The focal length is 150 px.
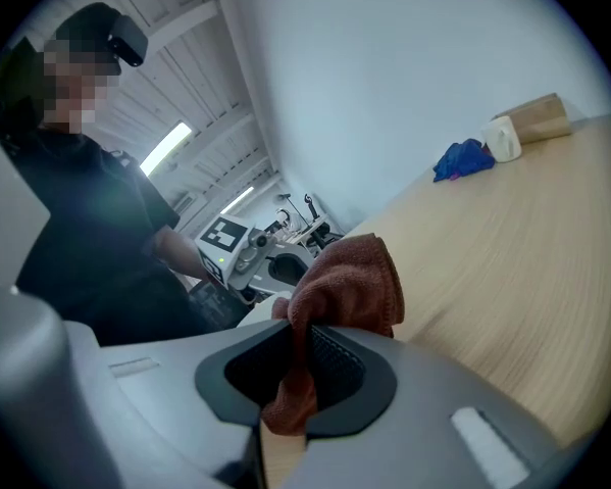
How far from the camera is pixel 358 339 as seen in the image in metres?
0.08

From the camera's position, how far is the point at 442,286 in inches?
5.66

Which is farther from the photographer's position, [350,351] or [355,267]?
[355,267]

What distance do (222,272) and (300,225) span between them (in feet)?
6.73

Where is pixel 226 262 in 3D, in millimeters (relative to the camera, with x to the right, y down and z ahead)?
(-102, 24, 186)

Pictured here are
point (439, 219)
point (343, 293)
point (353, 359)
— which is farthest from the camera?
point (439, 219)

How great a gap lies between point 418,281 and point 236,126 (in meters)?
3.40

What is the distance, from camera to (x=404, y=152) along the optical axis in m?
0.70

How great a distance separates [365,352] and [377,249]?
68 millimetres

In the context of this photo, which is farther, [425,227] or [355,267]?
[425,227]

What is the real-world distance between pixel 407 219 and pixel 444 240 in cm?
15.7

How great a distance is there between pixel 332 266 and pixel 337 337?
4.8 centimetres

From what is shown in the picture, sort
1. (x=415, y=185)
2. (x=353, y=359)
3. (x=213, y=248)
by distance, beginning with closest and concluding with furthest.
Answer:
(x=353, y=359) < (x=213, y=248) < (x=415, y=185)

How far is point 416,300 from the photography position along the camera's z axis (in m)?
0.16

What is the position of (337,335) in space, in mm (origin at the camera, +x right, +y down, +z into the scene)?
(19, 54, 83)

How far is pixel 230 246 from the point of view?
195 mm

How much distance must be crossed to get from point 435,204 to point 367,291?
1.148 ft

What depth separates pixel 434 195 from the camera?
1.103ft

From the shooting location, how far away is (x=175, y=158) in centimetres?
208.3

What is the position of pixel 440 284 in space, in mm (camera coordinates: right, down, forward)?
(160, 47, 148)

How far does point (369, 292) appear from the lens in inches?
3.92

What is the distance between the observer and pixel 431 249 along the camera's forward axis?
202 millimetres
